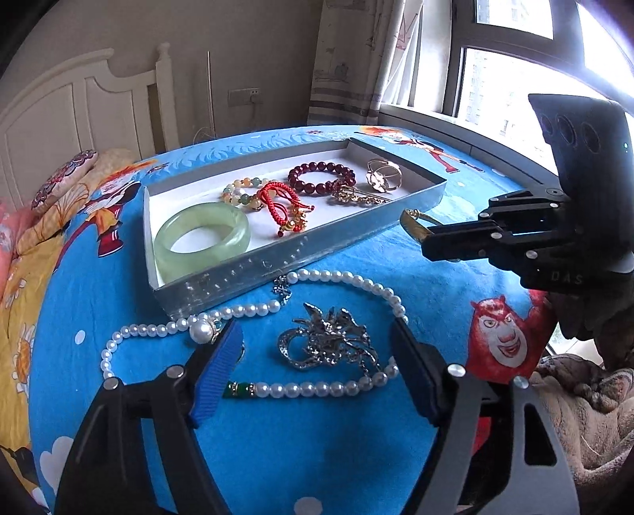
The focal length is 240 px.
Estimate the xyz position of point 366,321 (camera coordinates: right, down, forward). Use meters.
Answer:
(0.030, 0.036, 0.141)

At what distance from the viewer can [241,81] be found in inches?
35.02

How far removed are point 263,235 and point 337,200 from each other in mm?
90

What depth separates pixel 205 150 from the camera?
1.287ft

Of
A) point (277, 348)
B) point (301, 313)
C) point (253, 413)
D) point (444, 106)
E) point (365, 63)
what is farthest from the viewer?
point (444, 106)

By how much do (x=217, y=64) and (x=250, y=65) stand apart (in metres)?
0.158

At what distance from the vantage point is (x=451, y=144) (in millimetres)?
544

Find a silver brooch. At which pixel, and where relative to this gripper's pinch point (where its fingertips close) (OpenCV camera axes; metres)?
(329,343), offset (0.007, 0.007, -0.012)

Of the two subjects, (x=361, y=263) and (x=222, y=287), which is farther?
(x=361, y=263)

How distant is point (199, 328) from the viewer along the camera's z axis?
12.0cm

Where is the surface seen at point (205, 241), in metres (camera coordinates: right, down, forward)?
(-0.090, -0.016, 0.184)

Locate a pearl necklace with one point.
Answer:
(349, 279)

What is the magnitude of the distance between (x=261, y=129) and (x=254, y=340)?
1224 millimetres

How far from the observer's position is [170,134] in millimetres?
866

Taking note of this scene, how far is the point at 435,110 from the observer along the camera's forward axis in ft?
2.848

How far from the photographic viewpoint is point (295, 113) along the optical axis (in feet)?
3.648

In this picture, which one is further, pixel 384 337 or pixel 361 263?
pixel 361 263

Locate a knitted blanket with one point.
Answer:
[587,400]

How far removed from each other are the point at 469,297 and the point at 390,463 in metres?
0.129

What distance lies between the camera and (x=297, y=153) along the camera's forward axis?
0.990 feet
